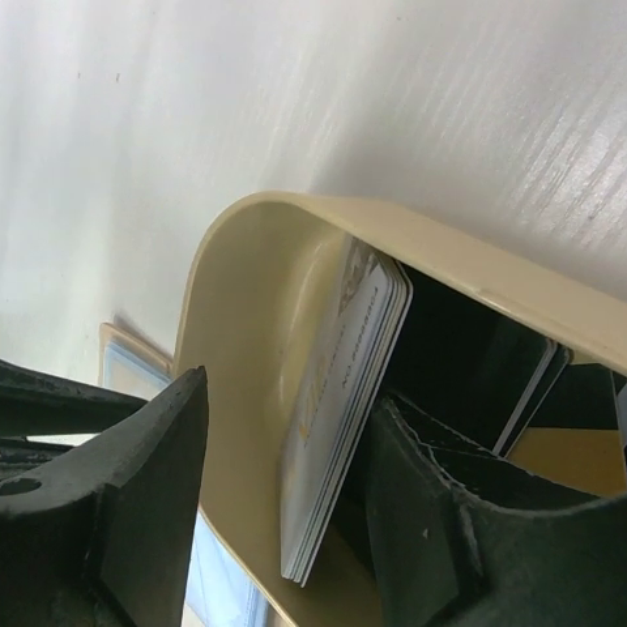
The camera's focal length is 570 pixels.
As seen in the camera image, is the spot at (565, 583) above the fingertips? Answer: no
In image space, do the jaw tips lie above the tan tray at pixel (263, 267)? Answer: no
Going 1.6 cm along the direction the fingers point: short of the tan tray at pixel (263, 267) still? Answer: yes
